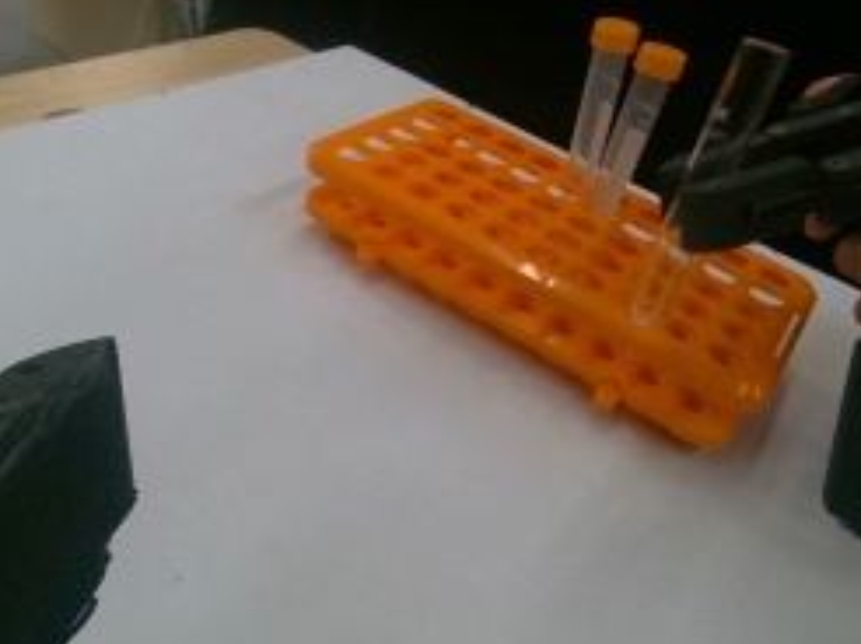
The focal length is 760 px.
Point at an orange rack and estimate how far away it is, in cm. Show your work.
Position in the image: (453, 204)
Edges: (311, 147), (779, 378)
Apparent size = √((779 - 311)² + (378 - 147)²) = 522 px
True size ≈ 24.2 cm
Distance from the camera = focal length · true size / apparent size = 760 · 24.2 / 522 = 35.2 cm
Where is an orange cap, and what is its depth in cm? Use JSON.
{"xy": [617, 33], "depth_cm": 35.7}
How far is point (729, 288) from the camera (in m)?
0.36
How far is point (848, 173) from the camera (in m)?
0.23
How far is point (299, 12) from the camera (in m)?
1.40
